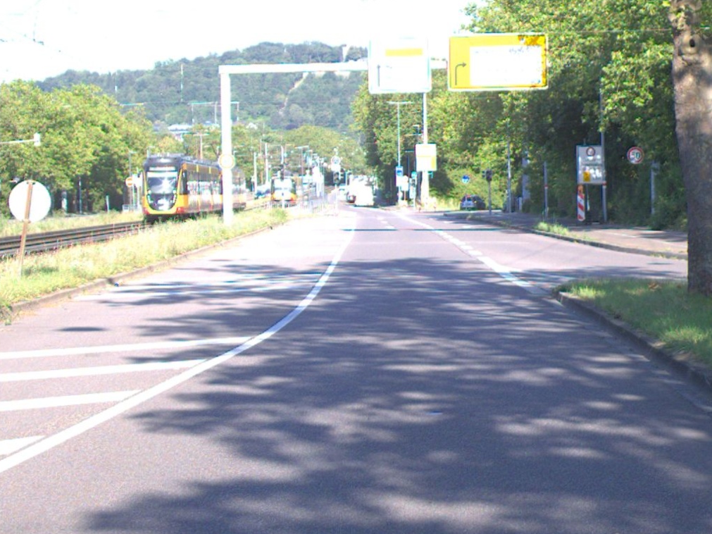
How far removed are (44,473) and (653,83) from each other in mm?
63767

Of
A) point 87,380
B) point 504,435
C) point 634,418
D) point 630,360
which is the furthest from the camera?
point 630,360

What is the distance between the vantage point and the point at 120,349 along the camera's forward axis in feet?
78.4

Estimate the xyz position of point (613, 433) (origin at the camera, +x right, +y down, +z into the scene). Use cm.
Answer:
(167, 107, 1555)

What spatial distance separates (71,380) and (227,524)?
8.97 meters

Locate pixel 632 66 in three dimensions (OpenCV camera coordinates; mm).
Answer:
(8833, -6376, 76969)

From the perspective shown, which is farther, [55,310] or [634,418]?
[55,310]

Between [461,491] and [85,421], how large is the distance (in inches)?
180

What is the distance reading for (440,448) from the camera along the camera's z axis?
14.7 m

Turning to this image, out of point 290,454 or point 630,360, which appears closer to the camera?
point 290,454

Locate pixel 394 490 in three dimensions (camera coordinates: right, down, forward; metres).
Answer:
(0.20, 1.16, 12.62)

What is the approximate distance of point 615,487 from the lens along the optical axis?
12.7 metres

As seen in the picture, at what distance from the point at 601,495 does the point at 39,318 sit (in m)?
16.7

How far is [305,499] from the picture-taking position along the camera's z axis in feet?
39.8

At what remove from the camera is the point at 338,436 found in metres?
15.3

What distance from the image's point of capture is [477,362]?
22023 millimetres

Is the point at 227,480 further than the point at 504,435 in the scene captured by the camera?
No

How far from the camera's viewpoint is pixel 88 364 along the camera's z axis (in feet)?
71.0

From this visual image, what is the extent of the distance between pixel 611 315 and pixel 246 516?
698 inches

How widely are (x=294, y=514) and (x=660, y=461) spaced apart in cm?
316

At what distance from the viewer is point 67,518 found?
11456 millimetres

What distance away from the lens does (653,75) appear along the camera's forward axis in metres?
76.6

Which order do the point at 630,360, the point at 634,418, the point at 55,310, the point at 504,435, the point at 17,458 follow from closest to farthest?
the point at 17,458 < the point at 504,435 < the point at 634,418 < the point at 630,360 < the point at 55,310
